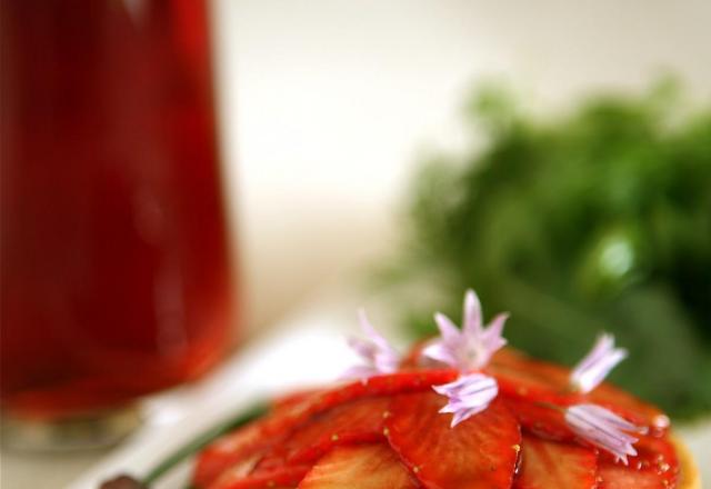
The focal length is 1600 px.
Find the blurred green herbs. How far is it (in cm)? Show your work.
Pixel: (581, 235)
Edges: (441, 158), (708, 311)
Size in the image = √((708 - 441)² + (311 - 158)²) = 308 px
Physical size ≈ 7.8 cm
Distance = focal length × physical size / size in the image = 1600 × 7.8 / 308 = 40.5 cm
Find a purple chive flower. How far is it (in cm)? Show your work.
Pixel: (603, 429)
Edges: (566, 409), (636, 450)
Size in the image = √((636 - 566)² + (450 - 409)²) = 81 px
Physical size ≈ 1.2 cm
Distance = focal length × physical size / size in the image = 1600 × 1.2 / 81 = 23.7 cm
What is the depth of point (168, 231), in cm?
35.9
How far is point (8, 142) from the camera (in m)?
0.339
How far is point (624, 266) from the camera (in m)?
0.373
